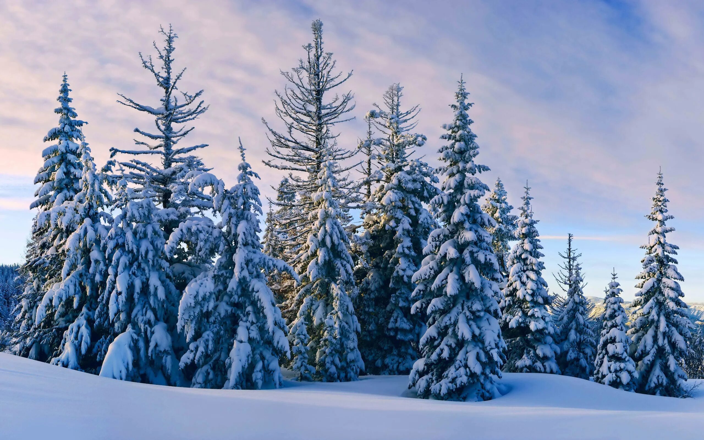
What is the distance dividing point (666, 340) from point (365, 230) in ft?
62.7

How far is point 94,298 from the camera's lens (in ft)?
72.5

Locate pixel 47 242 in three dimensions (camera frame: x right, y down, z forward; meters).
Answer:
(-15.30, 1.11, 23.78)

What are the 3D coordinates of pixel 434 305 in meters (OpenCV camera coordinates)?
(3.50, 3.63, 20.08)

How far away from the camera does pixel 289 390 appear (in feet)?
55.7

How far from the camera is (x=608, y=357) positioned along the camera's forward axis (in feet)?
90.0

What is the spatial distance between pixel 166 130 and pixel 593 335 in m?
30.7

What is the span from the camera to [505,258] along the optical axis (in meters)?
36.8

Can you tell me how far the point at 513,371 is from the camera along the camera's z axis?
3033cm

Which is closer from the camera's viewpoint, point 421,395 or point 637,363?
point 421,395

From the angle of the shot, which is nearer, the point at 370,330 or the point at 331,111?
the point at 370,330

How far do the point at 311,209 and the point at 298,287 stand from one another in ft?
18.3

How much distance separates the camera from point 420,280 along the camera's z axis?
70.9 ft

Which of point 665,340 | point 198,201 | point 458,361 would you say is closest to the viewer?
point 458,361

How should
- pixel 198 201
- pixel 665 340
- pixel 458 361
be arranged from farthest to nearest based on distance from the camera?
1. pixel 665 340
2. pixel 198 201
3. pixel 458 361

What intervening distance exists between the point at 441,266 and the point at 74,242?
652 inches

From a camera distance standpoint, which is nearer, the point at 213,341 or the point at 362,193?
the point at 213,341

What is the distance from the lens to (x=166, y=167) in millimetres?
24734

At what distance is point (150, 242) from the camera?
21.4 meters

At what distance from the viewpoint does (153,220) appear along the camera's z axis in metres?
21.7

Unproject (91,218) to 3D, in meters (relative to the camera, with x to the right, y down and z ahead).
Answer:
(-12.23, -0.07, 22.25)

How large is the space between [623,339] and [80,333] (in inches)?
1107

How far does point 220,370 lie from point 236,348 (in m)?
1.56
